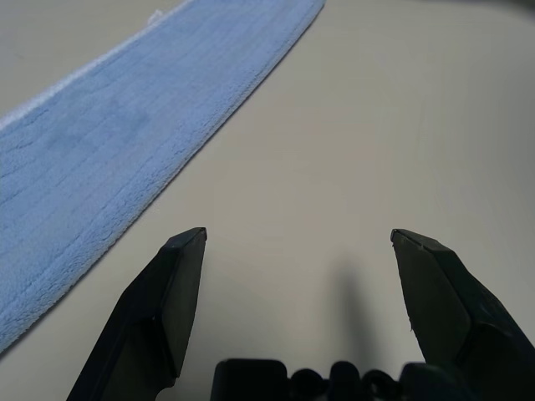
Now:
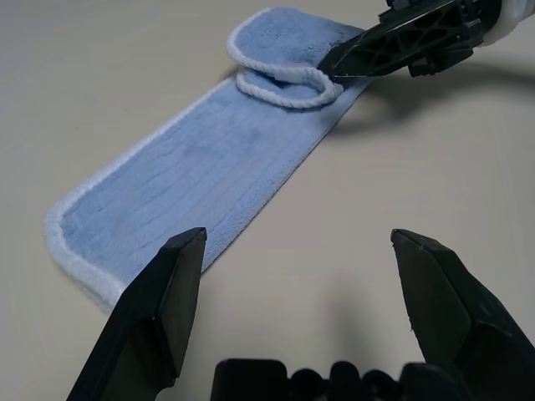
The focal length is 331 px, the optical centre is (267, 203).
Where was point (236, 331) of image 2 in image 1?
hidden
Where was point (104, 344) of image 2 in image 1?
on the gripper
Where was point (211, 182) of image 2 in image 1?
[77, 183]
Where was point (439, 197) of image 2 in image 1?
[353, 194]
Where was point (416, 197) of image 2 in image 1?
[327, 195]
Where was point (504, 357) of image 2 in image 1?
on the gripper
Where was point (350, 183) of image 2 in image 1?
[253, 178]
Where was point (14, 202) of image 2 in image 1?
out of view
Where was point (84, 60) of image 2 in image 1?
out of view
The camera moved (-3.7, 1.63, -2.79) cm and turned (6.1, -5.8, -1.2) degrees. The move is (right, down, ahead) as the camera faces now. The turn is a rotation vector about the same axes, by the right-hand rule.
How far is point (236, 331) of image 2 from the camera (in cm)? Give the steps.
Match in image 1: hidden, so can't triangulate
Estimated depth ≈ 13.6 cm
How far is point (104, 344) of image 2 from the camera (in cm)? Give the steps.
Match in image 1: it moves with the camera, so can't triangulate
Estimated depth ≈ 6.7 cm
